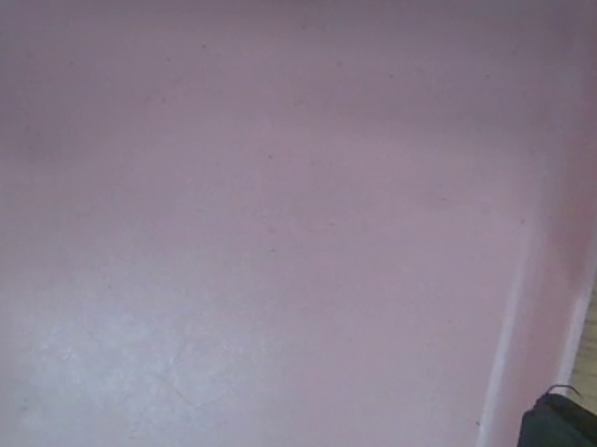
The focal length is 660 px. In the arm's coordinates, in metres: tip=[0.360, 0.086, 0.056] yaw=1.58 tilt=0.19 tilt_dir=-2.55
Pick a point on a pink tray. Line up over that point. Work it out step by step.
Pink tray: pixel (177, 132)
Going straight down, the gripper lands at: (234, 292)
Gap right in the picture ≈ -0.013 m
Gap up in the picture ≈ 0.034 m
Picture right, in the arm's axes = (cos(yaw), sin(yaw)) = (cos(1.58), sin(1.58)) = (-0.009, 1.000)
Picture up, in the arm's axes = (-sin(yaw), cos(yaw)) = (-1.000, -0.009)
Move = gap right × picture right + gap up × picture up = -0.013 × (-0.009, 1.000) + 0.034 × (-1.000, -0.009) = (-0.034, -0.013) m
New position = tip + move = (0.360, 0.086) + (-0.034, -0.013) = (0.326, 0.073) m
Length of the move = √((-0.034)² + (-0.013)²) = 0.036 m
Lined up before moving (within 0.02 m)? 0.036 ≥ 0.02, so no
